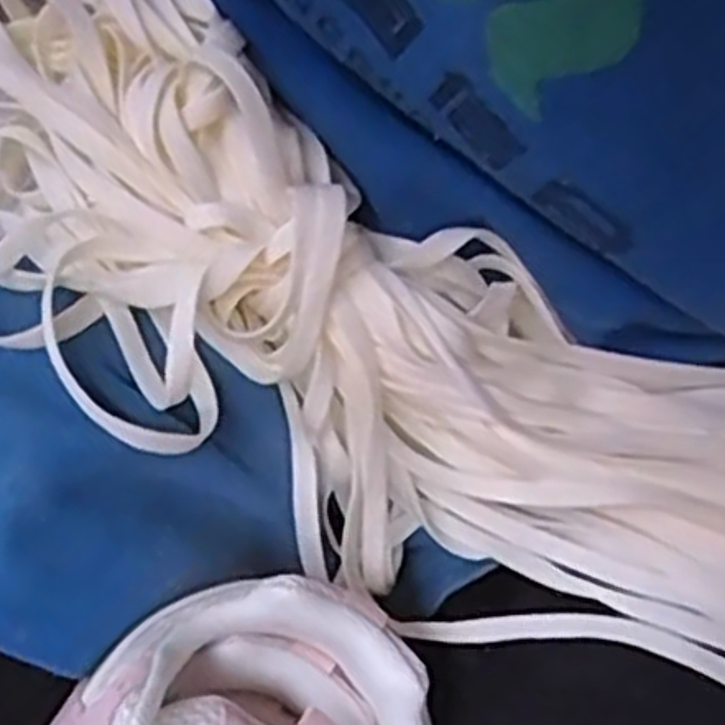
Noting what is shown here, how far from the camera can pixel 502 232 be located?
1.108ft

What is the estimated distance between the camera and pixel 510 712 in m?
0.33

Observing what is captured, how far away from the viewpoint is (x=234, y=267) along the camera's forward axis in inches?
12.84

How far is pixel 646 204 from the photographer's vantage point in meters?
0.29

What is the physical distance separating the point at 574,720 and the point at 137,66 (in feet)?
0.82

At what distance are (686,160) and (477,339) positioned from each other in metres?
0.09

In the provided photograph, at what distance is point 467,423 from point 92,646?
0.457 feet

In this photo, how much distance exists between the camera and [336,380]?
1.113 feet

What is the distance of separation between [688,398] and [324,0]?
0.17 meters

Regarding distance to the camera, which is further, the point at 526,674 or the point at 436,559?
the point at 436,559

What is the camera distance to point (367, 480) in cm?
35.8

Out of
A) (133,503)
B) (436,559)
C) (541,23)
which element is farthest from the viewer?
(436,559)

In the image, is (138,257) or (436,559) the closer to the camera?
(138,257)

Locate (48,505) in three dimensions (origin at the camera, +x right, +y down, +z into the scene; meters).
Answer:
(-0.094, 0.043, 0.308)

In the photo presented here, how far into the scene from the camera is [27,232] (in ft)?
1.10

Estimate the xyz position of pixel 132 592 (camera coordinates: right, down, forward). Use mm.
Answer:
(-73, 73, 325)

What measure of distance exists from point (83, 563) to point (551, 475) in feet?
0.50

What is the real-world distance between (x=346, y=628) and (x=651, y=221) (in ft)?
0.49

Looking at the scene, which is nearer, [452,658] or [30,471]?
[30,471]

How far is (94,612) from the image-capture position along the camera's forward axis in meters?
0.31

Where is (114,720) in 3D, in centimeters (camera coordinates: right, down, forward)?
(-6.8, 9.8, 27.6)

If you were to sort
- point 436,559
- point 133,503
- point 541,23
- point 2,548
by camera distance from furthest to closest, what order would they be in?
point 436,559
point 133,503
point 2,548
point 541,23

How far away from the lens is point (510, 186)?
311 millimetres
